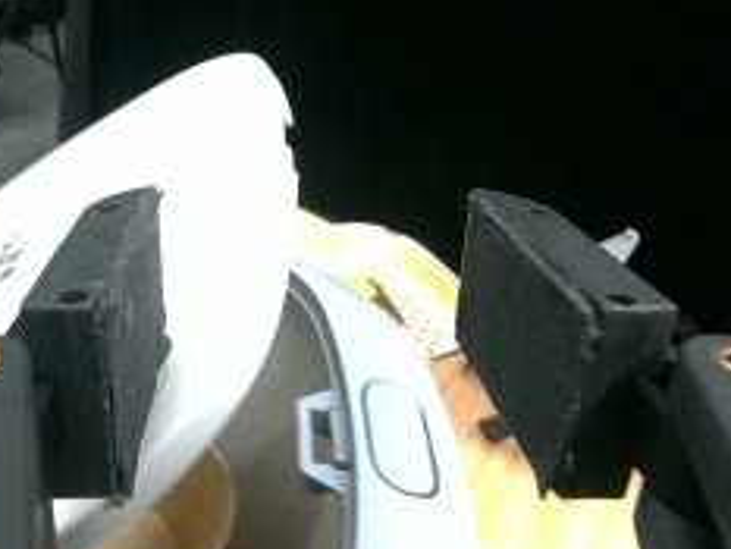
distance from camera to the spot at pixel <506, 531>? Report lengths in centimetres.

50.2

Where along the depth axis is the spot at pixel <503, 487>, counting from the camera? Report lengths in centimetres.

53.3

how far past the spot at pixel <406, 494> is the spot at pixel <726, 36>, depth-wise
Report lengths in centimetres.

63.7

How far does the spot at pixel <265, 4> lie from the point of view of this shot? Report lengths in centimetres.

112.7

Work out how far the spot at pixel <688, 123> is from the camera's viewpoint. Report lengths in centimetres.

87.6

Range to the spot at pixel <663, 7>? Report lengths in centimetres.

84.3

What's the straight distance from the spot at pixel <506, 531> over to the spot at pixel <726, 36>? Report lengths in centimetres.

63.2

